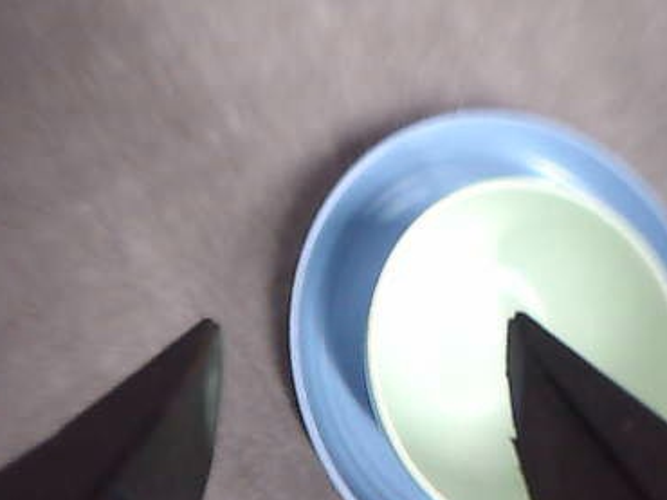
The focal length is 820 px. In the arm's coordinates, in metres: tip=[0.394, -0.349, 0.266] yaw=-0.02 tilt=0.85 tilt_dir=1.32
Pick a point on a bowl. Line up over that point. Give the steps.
Bowl: pixel (453, 305)
Where the gripper would land: (220, 473)
Gap right in the image: about 0.099 m
Gap up in the image: about 0.072 m
Image right, in the arm's axes = (cos(yaw), sin(yaw)) = (cos(-0.02), sin(-0.02)) = (1.000, -0.020)
Image up, in the arm's axes = (-sin(yaw), cos(yaw)) = (0.020, 1.000)
Move = gap right * image right + gap up * image up = 0.099 * (1.000, -0.020) + 0.072 * (0.020, 1.000) = (0.100, 0.070) m
New position = tip + move = (0.394, -0.349) + (0.100, 0.070) = (0.494, -0.279) m
Distance to move = sqrt(0.100^2 + 0.070^2) = 0.122 m
Already lined up (within 0.02 m)? 0.122 >= 0.02, so no
